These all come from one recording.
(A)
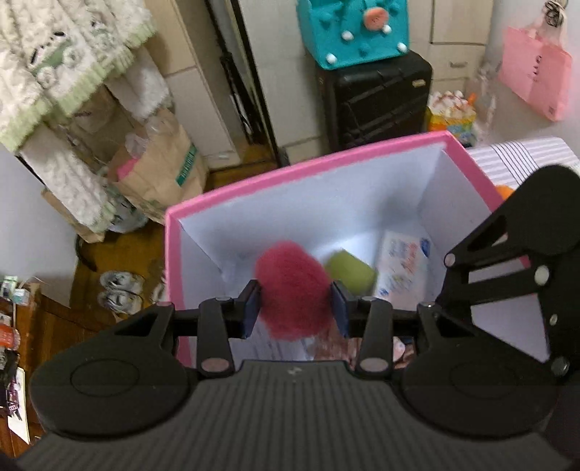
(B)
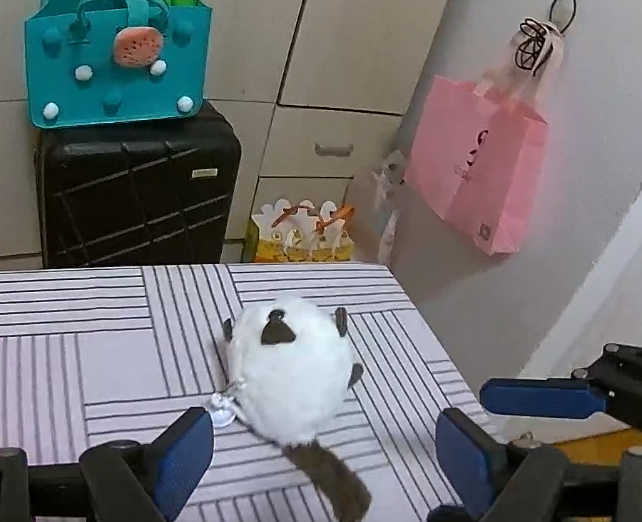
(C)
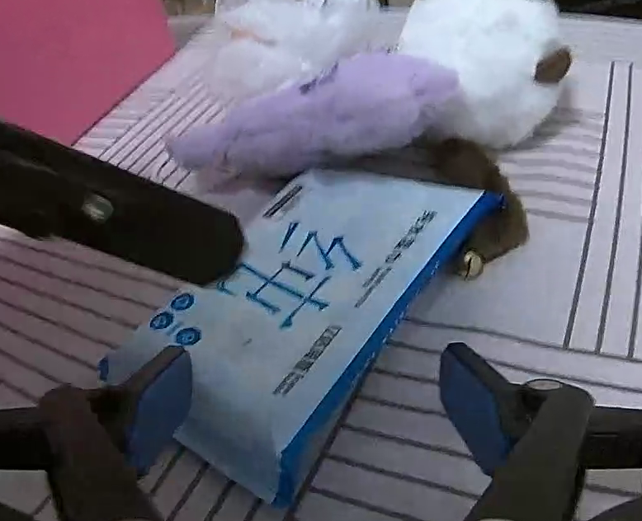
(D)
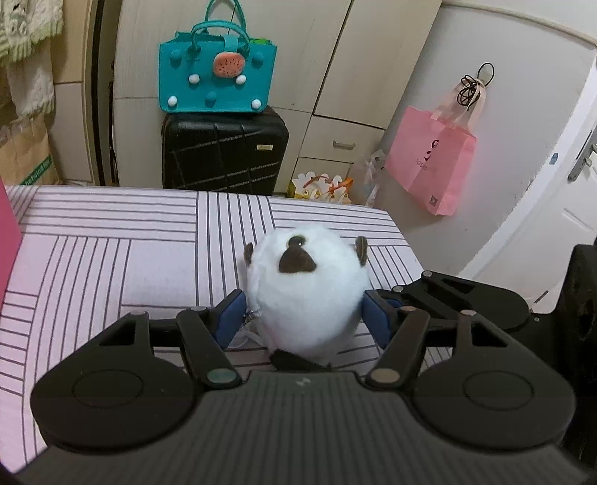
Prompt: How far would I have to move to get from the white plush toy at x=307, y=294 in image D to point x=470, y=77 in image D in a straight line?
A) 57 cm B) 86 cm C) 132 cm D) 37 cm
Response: B

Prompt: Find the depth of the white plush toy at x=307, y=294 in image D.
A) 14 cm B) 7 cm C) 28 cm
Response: A

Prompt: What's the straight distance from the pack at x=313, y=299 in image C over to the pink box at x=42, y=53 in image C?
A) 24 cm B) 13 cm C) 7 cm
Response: A

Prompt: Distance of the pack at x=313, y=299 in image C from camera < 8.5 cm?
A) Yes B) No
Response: B

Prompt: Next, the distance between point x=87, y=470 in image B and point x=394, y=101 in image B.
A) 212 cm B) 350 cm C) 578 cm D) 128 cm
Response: D

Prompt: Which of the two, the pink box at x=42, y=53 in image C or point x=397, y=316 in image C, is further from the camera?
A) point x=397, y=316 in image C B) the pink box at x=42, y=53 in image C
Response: B

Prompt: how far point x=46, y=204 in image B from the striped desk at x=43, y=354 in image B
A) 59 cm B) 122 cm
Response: A

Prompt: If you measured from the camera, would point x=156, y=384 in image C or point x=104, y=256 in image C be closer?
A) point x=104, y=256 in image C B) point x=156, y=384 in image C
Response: B

